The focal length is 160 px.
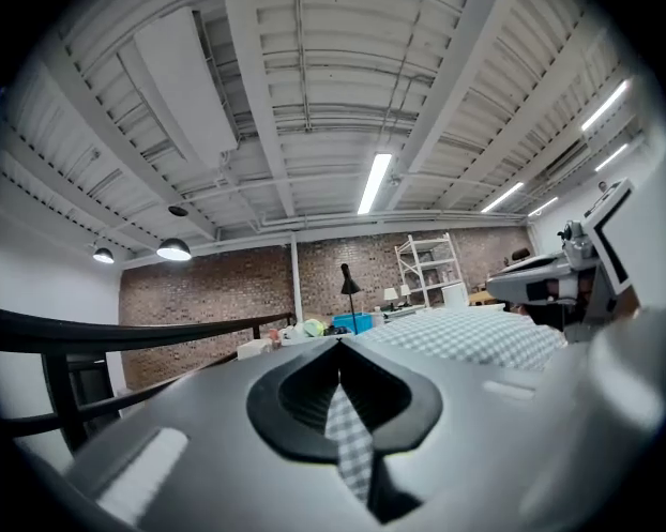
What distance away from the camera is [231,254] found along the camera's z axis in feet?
10.42

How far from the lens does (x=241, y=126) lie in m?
1.34

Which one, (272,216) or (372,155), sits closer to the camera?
(372,155)

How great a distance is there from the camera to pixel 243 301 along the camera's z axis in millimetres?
2944

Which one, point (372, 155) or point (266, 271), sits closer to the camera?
point (372, 155)

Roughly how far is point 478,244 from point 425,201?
197.2 cm

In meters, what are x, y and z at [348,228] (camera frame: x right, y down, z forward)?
(0.333, -0.804, 3.405)

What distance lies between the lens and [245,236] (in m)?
3.34

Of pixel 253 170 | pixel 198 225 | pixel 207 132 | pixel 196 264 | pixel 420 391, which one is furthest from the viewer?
pixel 196 264

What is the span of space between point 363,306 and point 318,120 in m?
3.00

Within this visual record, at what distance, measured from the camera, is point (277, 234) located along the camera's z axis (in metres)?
3.18

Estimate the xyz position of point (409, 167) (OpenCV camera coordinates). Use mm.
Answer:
(1082, -1387, 1942)

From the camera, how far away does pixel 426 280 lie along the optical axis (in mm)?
3152

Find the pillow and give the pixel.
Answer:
(469, 335)

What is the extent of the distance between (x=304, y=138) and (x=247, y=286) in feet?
9.03

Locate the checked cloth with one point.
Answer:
(350,434)

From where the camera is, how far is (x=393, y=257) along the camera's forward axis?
3.31m

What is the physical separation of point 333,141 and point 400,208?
2377 mm

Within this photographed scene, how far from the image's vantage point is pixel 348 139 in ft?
5.84
